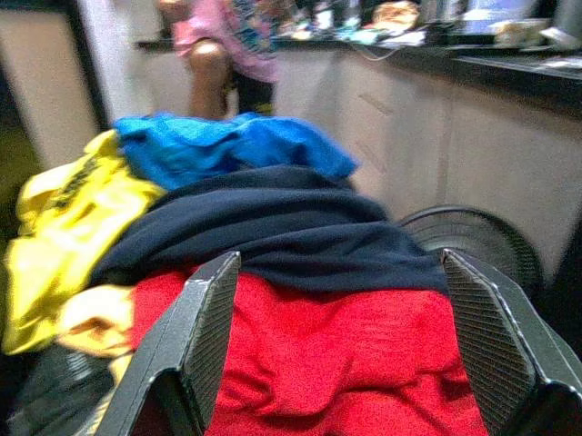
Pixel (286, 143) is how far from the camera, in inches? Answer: Approximately 17.2 in.
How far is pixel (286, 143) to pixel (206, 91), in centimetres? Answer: Approximately 69.1 cm.
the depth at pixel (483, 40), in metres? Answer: Approximately 1.007 m.
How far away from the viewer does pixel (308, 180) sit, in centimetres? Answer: Approximately 38.2 cm.
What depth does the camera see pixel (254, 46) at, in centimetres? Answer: Approximately 129.1 cm.
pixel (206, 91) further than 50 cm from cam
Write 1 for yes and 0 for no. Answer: 1
